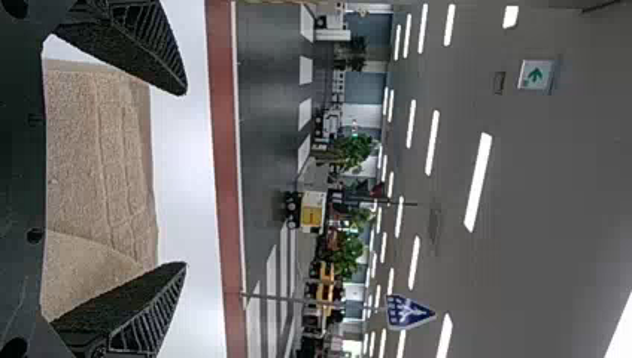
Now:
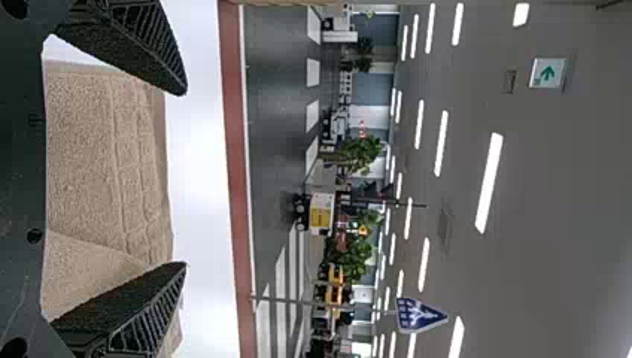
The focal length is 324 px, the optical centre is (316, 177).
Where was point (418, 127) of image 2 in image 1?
[409, 126]
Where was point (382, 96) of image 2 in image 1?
[375, 95]
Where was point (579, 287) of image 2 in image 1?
[562, 284]
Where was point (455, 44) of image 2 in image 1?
[447, 44]
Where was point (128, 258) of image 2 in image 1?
[113, 252]
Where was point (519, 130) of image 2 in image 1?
[509, 131]
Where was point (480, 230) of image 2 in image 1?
[469, 229]
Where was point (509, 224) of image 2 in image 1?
[496, 223]
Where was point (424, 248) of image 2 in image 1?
[414, 246]
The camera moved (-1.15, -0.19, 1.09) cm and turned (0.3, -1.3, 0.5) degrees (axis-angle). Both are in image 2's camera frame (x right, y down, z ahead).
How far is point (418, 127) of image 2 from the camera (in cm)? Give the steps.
In image 1: (409, 126)
Lens distortion: small
With the camera's turn undone = (409, 126) rotated by (-0.3, 1.3, -0.5) degrees = (416, 127)
Parallax in x = 416 - 418 = -2 px, too small to triangulate
Depth: about 858.8 cm
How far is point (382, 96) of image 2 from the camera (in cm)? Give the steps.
In image 1: (375, 95)
Lens distortion: small
With the camera's turn undone = (375, 95) rotated by (-0.3, 1.3, -0.5) degrees = (382, 96)
Parallax in x = 382 - 382 = 0 px, too small to triangulate
Depth: about 1390.3 cm
